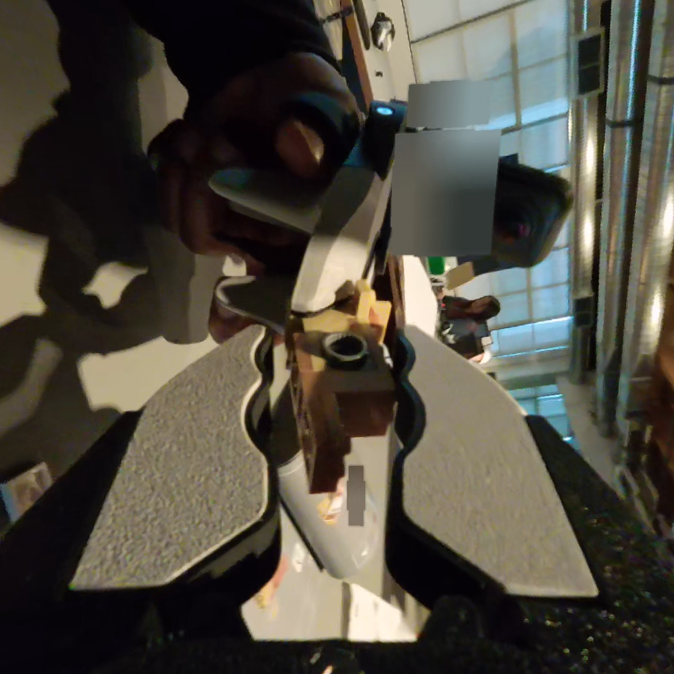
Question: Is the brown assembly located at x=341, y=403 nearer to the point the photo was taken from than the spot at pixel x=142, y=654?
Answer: No.

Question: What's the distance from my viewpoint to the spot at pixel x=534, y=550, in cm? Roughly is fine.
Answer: About 7 cm.

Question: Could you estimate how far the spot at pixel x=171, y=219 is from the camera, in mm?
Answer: About 216 mm.

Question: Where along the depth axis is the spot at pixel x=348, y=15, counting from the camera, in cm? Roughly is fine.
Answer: About 159 cm.

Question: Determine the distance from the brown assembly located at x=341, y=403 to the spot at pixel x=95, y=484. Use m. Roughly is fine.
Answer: About 0.06 m.

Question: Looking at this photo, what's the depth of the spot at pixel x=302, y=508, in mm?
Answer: About 297 mm.

